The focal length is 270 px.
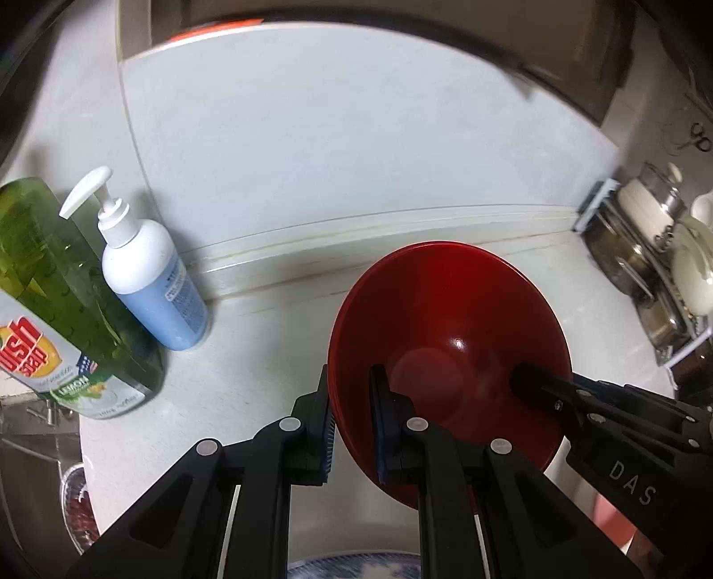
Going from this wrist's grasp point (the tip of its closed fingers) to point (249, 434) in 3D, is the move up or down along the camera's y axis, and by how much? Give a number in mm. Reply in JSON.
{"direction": "down", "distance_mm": 66}

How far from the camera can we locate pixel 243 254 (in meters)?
0.23

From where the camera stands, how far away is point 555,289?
315mm

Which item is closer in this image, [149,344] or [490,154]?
[149,344]

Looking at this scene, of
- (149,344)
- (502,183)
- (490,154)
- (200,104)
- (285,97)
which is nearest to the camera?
(200,104)

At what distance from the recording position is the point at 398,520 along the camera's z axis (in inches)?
6.06

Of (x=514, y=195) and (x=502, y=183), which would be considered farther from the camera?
(x=514, y=195)

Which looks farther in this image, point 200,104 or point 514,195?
point 514,195

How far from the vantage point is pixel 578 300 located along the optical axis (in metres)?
0.31

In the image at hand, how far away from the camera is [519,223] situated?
0.33 meters

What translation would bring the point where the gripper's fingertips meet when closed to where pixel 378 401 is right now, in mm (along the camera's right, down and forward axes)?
(8, -4, -48)

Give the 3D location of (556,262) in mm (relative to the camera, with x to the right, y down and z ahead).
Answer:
(329, -65, 352)

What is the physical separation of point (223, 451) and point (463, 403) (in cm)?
11.4

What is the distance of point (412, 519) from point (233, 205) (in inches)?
10.84

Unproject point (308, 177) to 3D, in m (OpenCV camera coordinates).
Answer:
(-0.035, -0.096, 0.193)

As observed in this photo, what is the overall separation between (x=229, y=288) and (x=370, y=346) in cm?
17.3

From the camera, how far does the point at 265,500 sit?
4.4 centimetres

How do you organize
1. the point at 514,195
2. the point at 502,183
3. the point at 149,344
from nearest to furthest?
the point at 149,344
the point at 502,183
the point at 514,195

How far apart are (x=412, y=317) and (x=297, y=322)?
13.4cm

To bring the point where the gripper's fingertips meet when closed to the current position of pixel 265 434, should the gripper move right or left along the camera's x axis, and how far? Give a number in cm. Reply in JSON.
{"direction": "left", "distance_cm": 2.3}

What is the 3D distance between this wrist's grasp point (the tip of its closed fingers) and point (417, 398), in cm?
3.7

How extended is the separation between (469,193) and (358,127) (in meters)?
0.16

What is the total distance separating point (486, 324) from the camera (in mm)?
125

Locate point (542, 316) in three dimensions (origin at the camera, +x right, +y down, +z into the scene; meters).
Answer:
(0.085, 0.006, 0.102)

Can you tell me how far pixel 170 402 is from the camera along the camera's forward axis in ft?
0.59

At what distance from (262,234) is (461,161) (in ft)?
0.66

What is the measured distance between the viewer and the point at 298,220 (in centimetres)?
22.5
